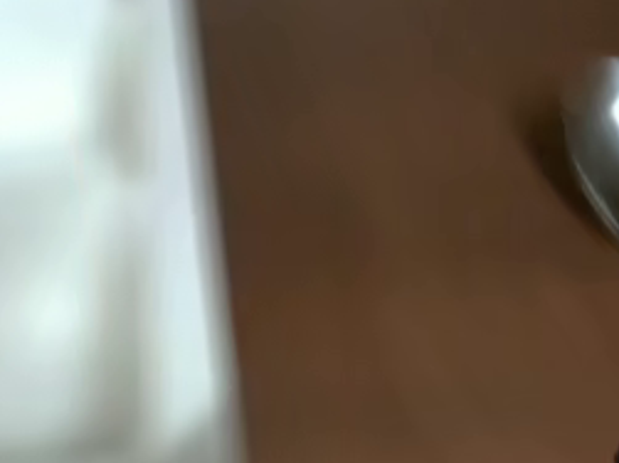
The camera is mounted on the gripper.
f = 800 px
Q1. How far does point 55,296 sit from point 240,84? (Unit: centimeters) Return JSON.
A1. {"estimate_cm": 12.7}

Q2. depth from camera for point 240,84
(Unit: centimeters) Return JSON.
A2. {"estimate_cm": 34.1}

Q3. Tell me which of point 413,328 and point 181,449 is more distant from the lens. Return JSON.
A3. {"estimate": "point 413,328"}

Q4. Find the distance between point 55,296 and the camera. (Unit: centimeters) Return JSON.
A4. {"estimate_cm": 26.5}

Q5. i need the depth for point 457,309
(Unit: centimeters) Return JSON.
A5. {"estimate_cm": 27.3}

